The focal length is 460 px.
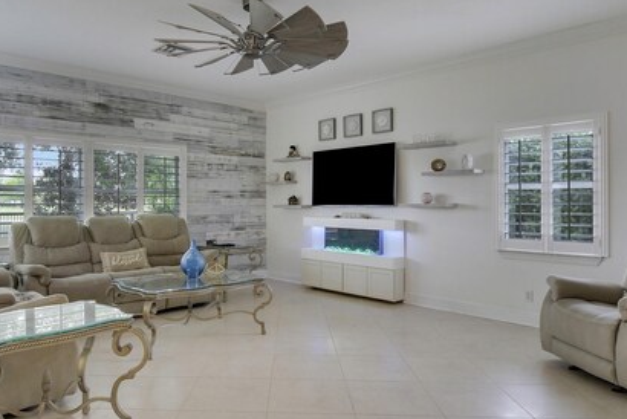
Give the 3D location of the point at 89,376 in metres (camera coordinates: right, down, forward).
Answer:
(-1.61, 1.20, 3.18)

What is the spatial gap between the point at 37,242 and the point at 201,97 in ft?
10.3

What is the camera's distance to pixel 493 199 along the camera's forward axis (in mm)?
5259

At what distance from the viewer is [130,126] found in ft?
19.8

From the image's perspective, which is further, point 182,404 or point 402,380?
point 402,380

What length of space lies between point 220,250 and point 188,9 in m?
3.19

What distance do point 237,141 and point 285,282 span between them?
2360 mm

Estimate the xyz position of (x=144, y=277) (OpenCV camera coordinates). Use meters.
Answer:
(-1.70, 0.68, 4.50)

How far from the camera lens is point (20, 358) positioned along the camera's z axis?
250cm

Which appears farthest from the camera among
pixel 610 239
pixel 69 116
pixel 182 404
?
pixel 69 116

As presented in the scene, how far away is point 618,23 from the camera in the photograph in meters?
4.48

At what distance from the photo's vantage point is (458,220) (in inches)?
218

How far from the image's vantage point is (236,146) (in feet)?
24.0

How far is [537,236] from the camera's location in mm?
4977

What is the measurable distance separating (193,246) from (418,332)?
233cm

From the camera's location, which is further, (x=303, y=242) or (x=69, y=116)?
(x=303, y=242)

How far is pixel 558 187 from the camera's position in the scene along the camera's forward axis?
4.85 m

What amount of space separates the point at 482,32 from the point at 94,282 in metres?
4.61

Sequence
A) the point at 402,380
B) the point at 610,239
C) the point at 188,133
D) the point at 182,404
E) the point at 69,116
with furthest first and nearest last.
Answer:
the point at 188,133, the point at 69,116, the point at 610,239, the point at 402,380, the point at 182,404

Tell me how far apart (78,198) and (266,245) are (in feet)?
10.3

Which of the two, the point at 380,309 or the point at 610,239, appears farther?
the point at 380,309

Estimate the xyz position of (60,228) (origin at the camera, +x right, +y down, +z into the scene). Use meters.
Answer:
(-2.86, 0.22, 4.97)

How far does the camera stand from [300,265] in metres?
7.20
